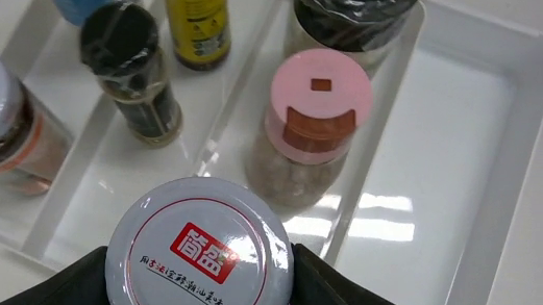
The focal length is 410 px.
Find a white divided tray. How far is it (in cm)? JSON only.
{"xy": [436, 166], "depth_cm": 28.8}
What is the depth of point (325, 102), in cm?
18.2
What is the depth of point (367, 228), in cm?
28.0
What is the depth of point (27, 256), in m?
0.255
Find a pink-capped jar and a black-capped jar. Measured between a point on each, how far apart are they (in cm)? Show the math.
Pink-capped jar: at (320, 91), depth ≈ 18.3 cm
Black-capped jar: at (121, 49), depth ≈ 19.8 cm
Difference across the image ≈ 9.5 cm
Depth difference = 19.8 − 18.3 = 1.5 cm
Distance = √(difference across the image² + depth difference²) = √(9.5² + 1.5²) = 9.6 cm
